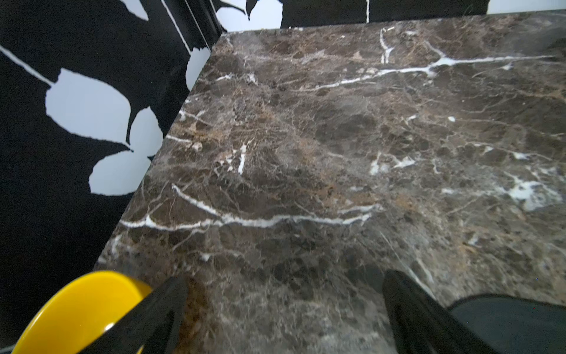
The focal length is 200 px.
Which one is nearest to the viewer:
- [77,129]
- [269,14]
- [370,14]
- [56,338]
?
[56,338]

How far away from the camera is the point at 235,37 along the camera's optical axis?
37.4 centimetres

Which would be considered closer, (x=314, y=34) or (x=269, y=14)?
(x=314, y=34)

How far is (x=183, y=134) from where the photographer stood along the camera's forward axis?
28.6 cm

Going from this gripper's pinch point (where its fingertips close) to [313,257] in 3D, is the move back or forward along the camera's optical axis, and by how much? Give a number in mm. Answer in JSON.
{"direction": "forward", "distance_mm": 86}

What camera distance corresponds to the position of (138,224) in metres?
0.234

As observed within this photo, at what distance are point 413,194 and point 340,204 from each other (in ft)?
0.220

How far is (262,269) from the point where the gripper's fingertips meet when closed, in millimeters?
98

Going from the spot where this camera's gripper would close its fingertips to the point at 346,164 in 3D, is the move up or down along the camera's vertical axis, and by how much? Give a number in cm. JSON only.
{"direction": "up", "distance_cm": 5.8}

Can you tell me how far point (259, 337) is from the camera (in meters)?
0.162

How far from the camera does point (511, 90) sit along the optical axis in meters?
0.214

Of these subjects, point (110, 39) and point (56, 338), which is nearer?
point (56, 338)

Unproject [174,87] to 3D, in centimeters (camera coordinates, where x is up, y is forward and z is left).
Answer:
(14.1, 35.9, 18.6)

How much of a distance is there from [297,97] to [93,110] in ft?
0.864

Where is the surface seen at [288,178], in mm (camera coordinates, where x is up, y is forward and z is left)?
(-7, 222, -11)

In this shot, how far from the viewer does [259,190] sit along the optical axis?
22.2 cm

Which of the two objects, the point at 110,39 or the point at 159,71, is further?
the point at 159,71

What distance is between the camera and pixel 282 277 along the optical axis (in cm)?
17.9

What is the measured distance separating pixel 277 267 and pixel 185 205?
0.127 m

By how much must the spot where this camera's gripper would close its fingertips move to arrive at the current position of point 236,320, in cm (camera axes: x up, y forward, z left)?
(-6.9, 7.6, 3.6)

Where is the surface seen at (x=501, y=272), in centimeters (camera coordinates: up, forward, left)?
(-7.1, 15.0, -17.0)

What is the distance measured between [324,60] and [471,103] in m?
0.184

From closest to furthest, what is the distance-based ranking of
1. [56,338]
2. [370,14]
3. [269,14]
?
[56,338] → [370,14] → [269,14]

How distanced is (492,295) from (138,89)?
0.447 metres

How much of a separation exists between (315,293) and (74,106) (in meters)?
0.328

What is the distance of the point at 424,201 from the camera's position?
183 millimetres

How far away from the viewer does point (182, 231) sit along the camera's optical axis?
21.9 cm
